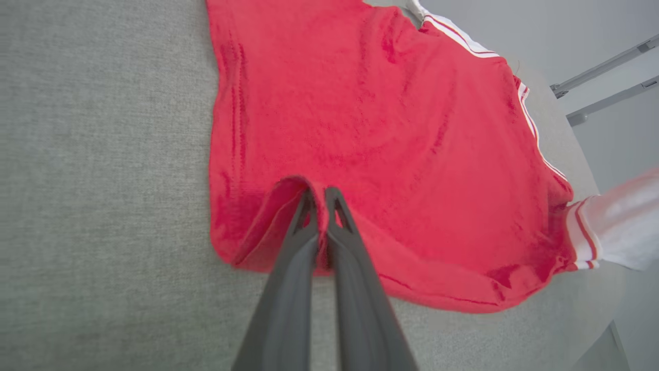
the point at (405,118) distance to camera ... 22.9 cm.
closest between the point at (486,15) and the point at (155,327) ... The point at (155,327).
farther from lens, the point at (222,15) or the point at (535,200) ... The point at (535,200).
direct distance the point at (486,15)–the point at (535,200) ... 61.6 cm.
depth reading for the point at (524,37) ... 72.7 cm.
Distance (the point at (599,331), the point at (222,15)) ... 52.1 cm.
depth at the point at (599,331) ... 28.9 cm.
